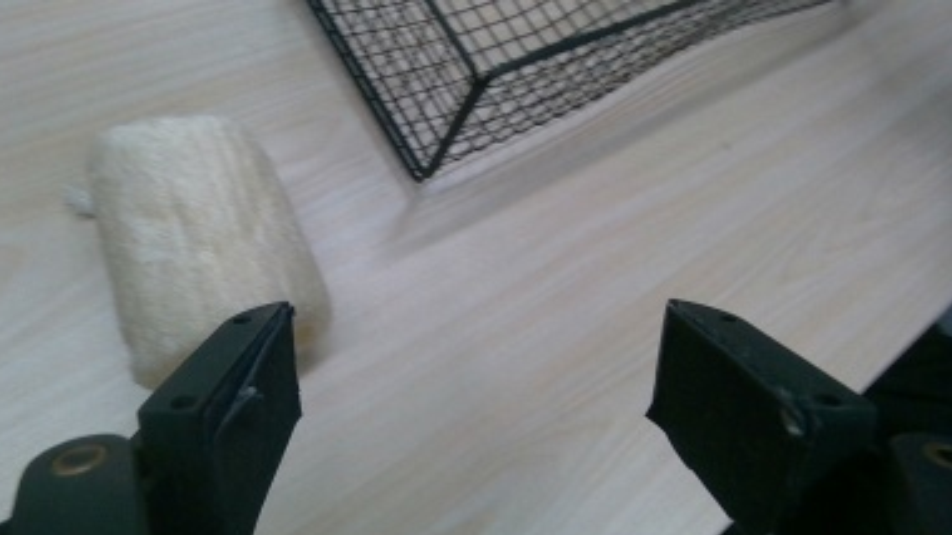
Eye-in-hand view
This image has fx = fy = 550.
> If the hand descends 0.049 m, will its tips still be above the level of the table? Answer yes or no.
Yes.
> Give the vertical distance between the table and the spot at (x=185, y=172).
Roughly 0.058 m.
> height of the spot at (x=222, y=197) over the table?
Roughly 0.058 m.
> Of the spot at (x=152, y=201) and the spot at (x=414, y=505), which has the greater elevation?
The spot at (x=152, y=201).
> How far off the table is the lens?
Roughly 0.218 m.
